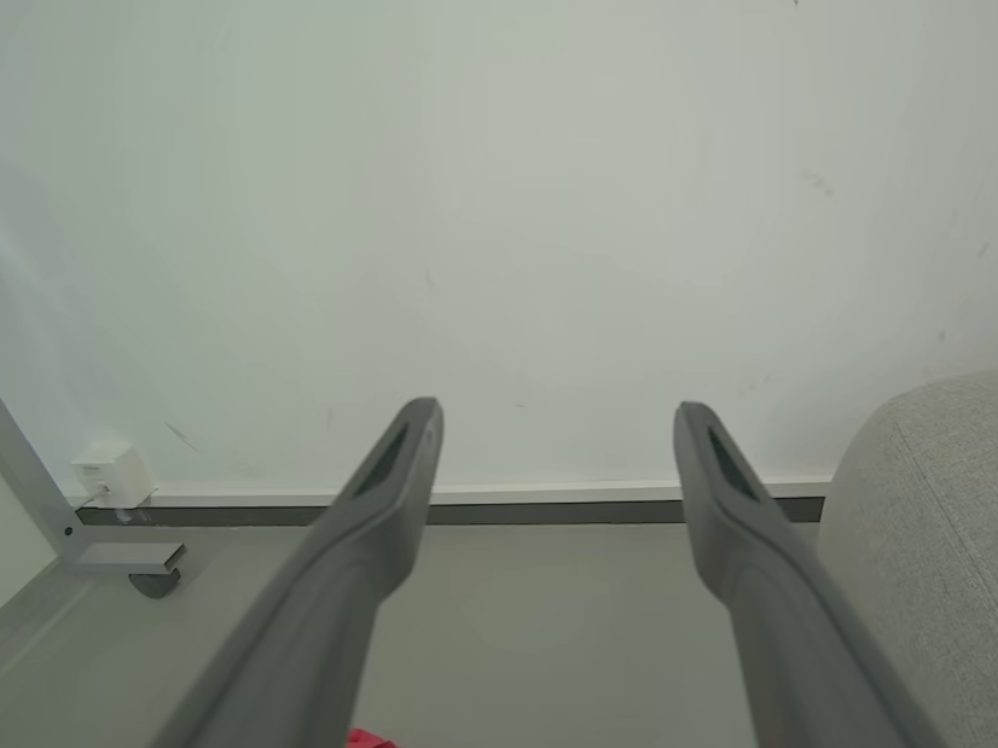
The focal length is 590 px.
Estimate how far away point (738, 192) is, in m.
0.590
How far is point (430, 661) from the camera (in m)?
0.683
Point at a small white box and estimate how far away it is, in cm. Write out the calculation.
Location: (112, 474)
Edges: (95, 443), (129, 507)
Size in pixels = √((129 - 95)² + (507 - 443)²) = 72 px
True size ≈ 11.3 cm
Depth = focal length · true size / size in pixels = 590 · 11.3 / 72 = 92.6 cm
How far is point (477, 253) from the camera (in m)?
0.671
